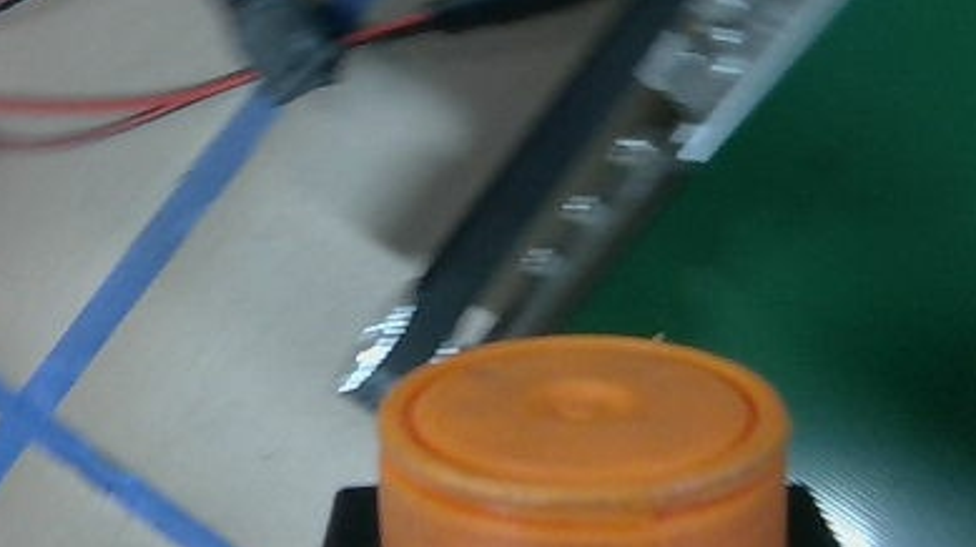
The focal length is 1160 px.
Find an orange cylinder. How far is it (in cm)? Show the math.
Position in the image: (580, 495)
Edges: (382, 534), (784, 534)
Size in pixels = 784 - 382 = 402 px
Physical size ~ 4.4 cm
Distance = focal length * physical size / size in pixels = 1160 * 4.4 / 402 = 12.7 cm
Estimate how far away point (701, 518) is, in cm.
11.9
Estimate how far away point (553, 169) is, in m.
0.247
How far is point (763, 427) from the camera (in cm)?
13.2
